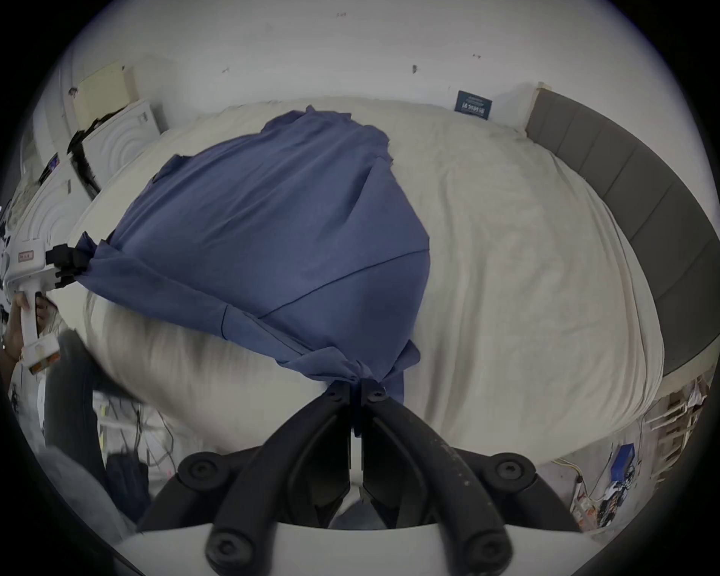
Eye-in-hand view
Query: Which one is deeper in the image, the point at [359, 349] or the point at [282, 166]?
Result: The point at [282, 166]
Query: Would the point at [218, 361] be farther from the viewpoint than the point at [264, 228]? Yes or no?
Result: No
Query: Find the depth of the point at [292, 108].
Result: 22.7 inches
Query: camera distance: the point at [316, 424] less than the point at [498, 316]? Yes or no?
Result: Yes
Query: Could you tell me how far apart the point at [498, 316] and the point at [316, 424] really are?
Result: 7.5 inches
